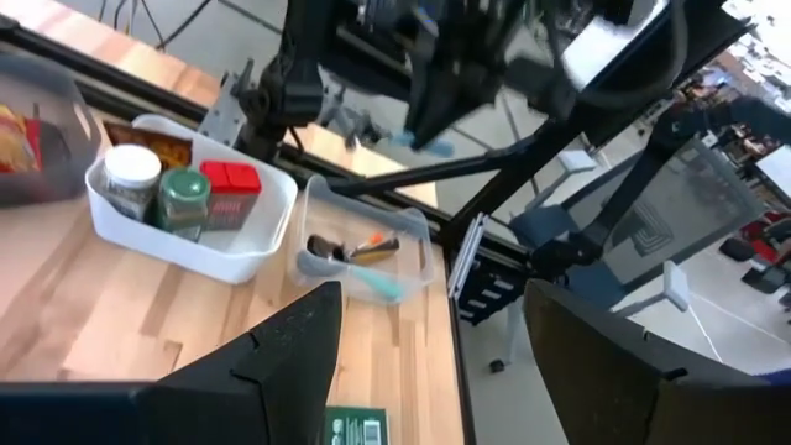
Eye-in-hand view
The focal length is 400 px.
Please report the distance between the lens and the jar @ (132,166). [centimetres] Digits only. 37.7
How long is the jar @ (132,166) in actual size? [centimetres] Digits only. 6.7
